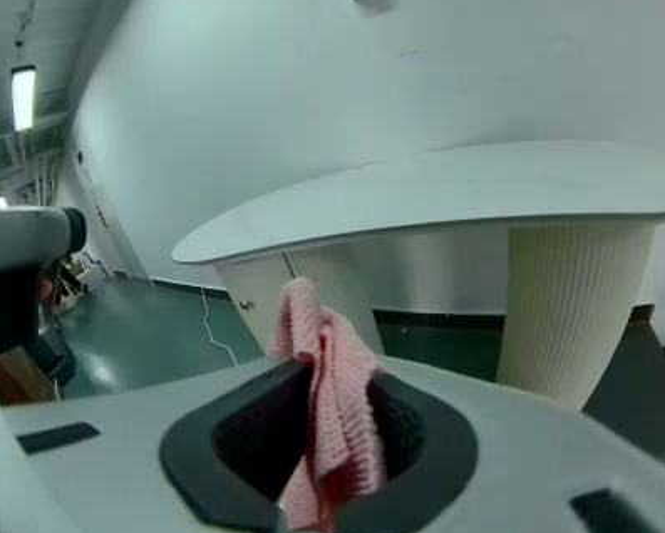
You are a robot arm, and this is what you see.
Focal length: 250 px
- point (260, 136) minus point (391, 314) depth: -23.3cm
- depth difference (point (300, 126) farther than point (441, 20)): 38.9cm
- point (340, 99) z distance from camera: 75.4cm
